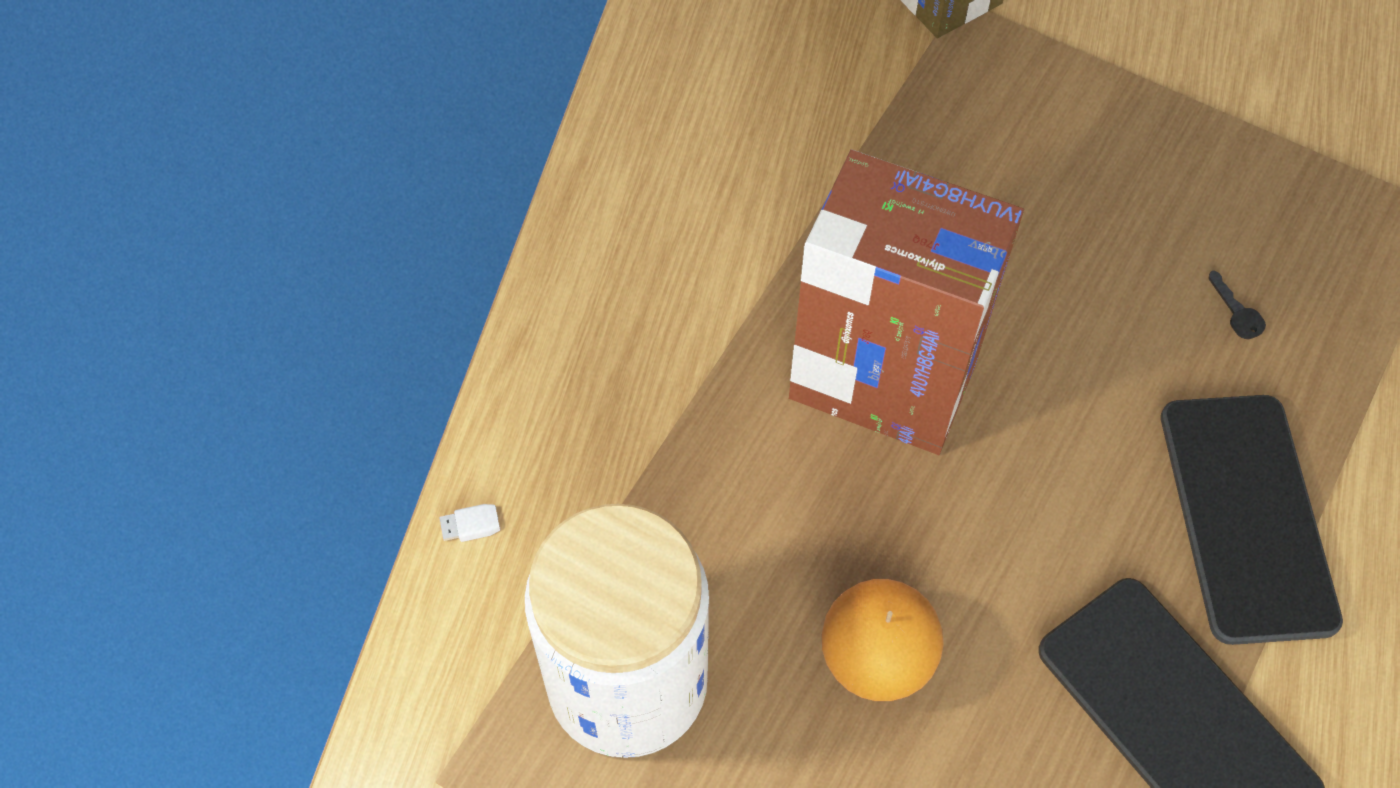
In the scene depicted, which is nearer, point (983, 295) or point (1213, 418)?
point (983, 295)

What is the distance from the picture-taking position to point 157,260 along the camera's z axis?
6.211 ft

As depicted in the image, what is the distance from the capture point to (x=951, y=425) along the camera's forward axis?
0.932 m

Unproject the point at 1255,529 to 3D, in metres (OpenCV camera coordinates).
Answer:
(0.314, 0.077, 0.893)

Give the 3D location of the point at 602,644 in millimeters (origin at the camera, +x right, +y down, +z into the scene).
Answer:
(-44, 113, 716)

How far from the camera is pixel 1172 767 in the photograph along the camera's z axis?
0.829m

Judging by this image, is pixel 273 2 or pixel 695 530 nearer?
pixel 695 530

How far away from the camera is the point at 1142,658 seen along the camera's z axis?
857mm

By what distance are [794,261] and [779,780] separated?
1.070 feet

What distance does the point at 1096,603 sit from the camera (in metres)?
0.872

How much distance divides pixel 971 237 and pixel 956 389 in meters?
0.095

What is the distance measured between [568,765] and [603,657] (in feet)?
0.490

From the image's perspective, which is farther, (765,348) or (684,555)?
(765,348)

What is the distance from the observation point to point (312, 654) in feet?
5.443

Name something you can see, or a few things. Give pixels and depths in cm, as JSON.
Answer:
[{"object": "phone", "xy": [1250, 521], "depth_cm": 89.6}, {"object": "key", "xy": [1241, 314], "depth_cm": 96.6}]

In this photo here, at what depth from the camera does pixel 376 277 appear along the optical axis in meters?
1.882

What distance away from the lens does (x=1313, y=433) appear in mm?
932

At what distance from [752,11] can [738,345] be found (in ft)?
0.876
